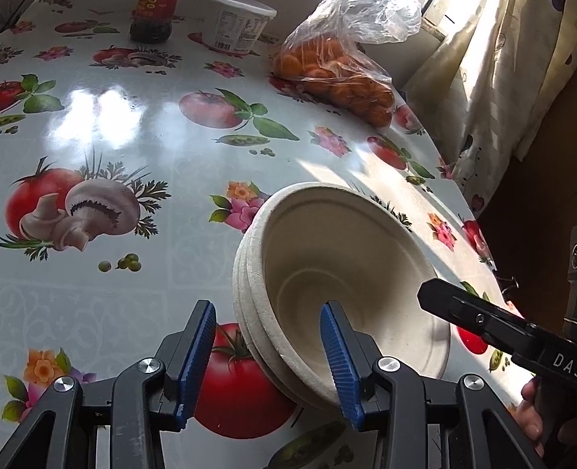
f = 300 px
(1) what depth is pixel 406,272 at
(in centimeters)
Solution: Pixel 406,272 sits about 18.2cm away.
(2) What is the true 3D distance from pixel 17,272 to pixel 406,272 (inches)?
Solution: 9.6in
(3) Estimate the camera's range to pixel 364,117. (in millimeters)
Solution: Roughly 431mm from the viewpoint.
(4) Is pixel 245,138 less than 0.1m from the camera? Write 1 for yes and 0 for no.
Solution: 0
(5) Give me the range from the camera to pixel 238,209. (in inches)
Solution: I'd say 8.5in.
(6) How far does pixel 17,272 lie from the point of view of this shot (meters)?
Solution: 0.117m.
